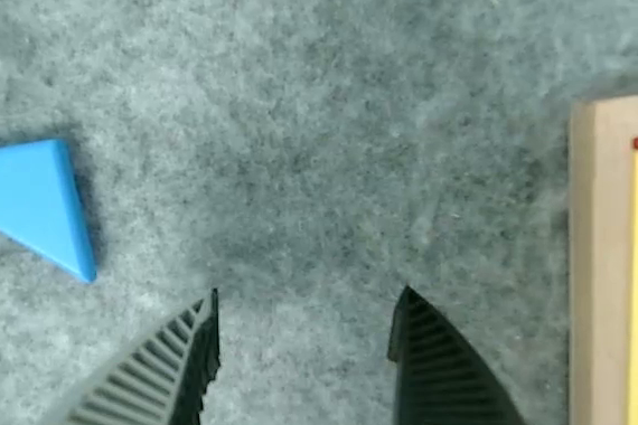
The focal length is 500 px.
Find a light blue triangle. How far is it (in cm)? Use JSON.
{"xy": [24, 199], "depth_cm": 11.2}
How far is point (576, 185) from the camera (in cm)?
11.8
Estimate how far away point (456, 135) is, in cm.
11.6
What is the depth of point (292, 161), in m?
0.117
